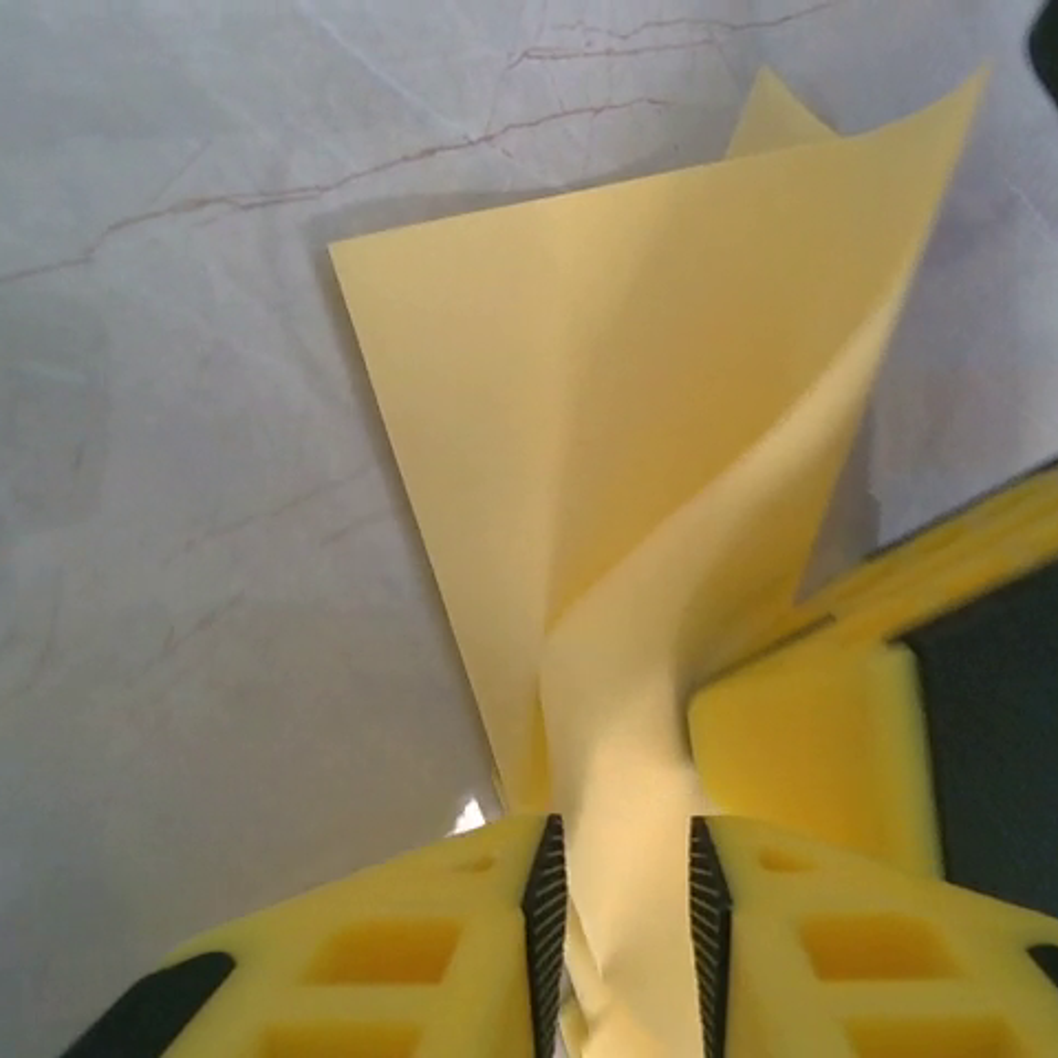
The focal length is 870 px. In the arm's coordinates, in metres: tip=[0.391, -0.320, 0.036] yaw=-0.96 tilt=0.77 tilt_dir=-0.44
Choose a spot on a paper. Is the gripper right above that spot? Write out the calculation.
Paper: pixel (620, 373)
Where the gripper would land: (543, 813)
Gap right in the picture ~ 0.011 m
Gap up in the picture ~ 0.054 m
Picture right, in the arm's axes = (cos(yaw), sin(yaw)) = (cos(-0.96), sin(-0.96)) = (0.574, -0.819)
Picture up, in the arm's axes = (-sin(yaw), cos(yaw)) = (0.819, 0.574)
Move = gap right * picture right + gap up * picture up = 0.011 * (0.574, -0.819) + 0.054 * (0.819, 0.574) = (0.051, 0.022) m
New position = tip + move = (0.391, -0.320) + (0.051, 0.022) = (0.442, -0.298) m
Length of the move = sqrt(0.051**2 + 0.022**2) = 0.056 m
Lined up (within 0.02 m)? 0.056 >= 0.02, so no
